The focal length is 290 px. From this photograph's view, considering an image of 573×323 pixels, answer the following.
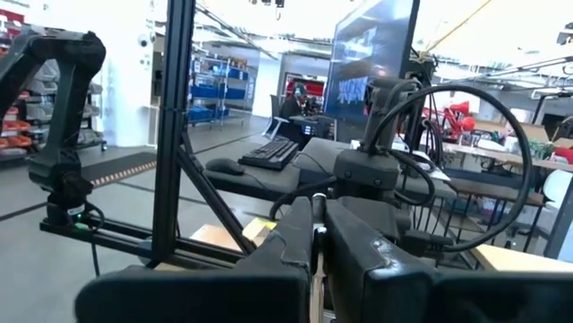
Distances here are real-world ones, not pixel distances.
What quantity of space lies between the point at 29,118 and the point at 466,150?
4.028 metres

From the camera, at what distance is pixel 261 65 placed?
4788 mm

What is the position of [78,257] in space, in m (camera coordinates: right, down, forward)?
(-1.290, 0.572, 1.741)

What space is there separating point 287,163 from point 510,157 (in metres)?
1.923

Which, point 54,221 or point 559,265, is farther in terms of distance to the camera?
point 559,265

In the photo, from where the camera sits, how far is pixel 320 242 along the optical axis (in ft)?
0.299

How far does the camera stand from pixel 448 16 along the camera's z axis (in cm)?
336.5

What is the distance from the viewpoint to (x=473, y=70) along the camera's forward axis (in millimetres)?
4200

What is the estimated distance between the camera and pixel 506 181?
2.484 metres

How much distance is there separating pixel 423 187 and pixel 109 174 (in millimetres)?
3163

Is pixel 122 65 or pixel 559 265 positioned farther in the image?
pixel 122 65

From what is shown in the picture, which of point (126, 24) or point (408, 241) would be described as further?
point (126, 24)

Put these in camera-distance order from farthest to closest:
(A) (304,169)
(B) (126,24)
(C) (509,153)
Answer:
(B) (126,24) → (C) (509,153) → (A) (304,169)

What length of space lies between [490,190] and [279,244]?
265.0 cm

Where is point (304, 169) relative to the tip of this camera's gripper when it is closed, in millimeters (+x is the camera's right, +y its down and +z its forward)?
(32, 0, 740)

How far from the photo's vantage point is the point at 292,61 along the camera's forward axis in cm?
458.7

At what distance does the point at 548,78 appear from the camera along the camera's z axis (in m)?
3.972

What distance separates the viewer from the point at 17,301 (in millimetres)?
1382

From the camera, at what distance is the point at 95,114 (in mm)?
3608

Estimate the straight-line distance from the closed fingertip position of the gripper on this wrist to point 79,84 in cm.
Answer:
65.5

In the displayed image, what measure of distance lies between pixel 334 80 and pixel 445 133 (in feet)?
4.990

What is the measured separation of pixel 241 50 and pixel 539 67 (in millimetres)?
4329

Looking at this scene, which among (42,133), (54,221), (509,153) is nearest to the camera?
(54,221)

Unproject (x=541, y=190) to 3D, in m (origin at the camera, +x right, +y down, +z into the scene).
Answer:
(2.204, 0.244, 2.514)

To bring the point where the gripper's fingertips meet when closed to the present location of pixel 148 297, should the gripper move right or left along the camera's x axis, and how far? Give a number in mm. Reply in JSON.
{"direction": "left", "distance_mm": 28}

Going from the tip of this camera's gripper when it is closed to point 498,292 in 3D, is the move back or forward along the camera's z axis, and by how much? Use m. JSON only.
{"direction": "back", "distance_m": 0.075}

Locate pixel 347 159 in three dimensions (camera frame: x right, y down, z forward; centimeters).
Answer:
(5.4, -0.3, 27.0)
